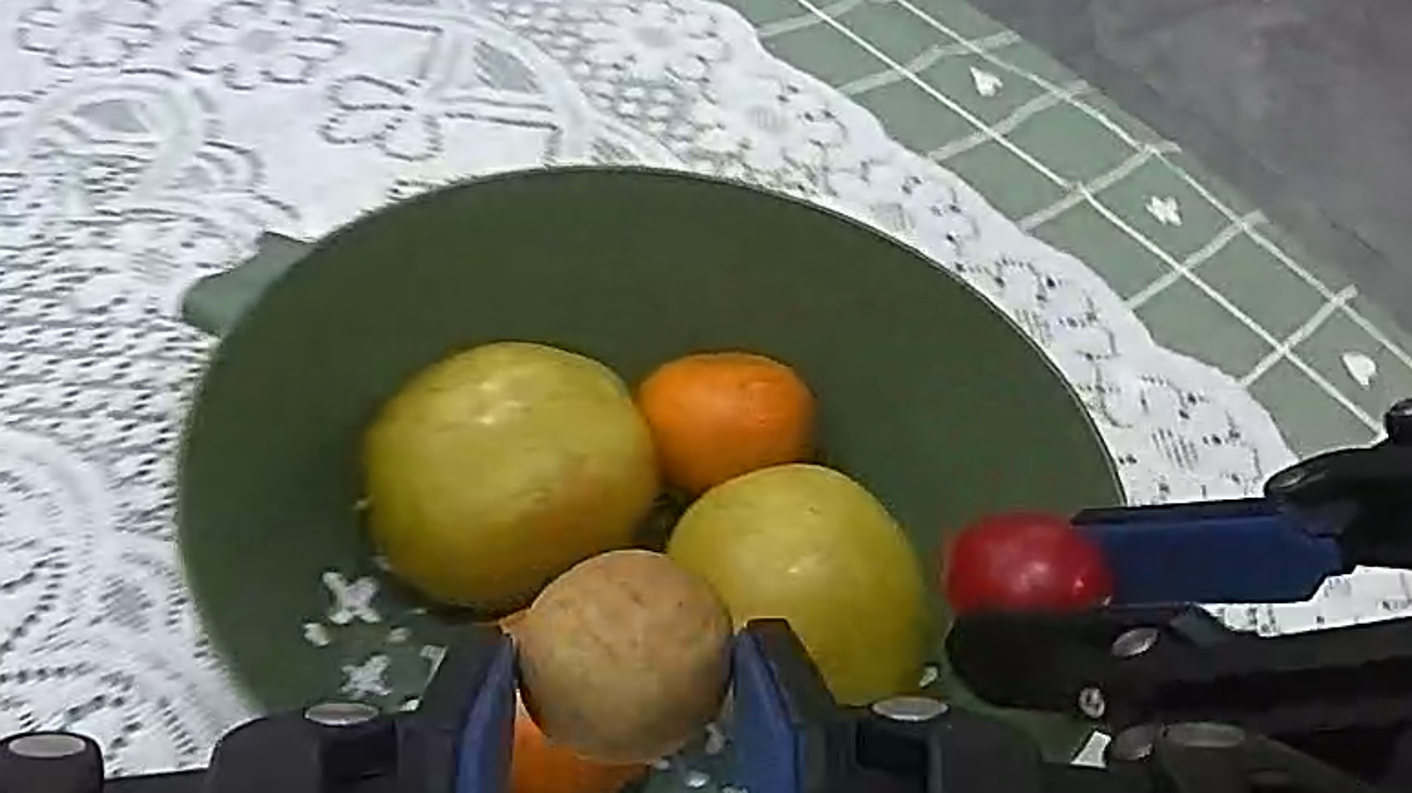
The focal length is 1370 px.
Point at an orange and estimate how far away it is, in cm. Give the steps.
Pixel: (726, 409)
Endpoints: (654, 437), (809, 389)
Size in the image = sqrt((809 - 654)^2 + (437 - 389)^2) = 162 px
Actual size ≈ 4.0 cm
Depth = focal length * actual size / size in the image = 1370 * 4.0 / 162 = 33.8 cm
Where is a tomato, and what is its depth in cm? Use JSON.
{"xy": [1020, 558], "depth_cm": 22.9}
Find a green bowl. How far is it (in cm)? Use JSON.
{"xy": [635, 270], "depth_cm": 34.4}
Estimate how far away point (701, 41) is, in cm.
54.7
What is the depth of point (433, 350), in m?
0.327
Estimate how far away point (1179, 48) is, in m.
1.518
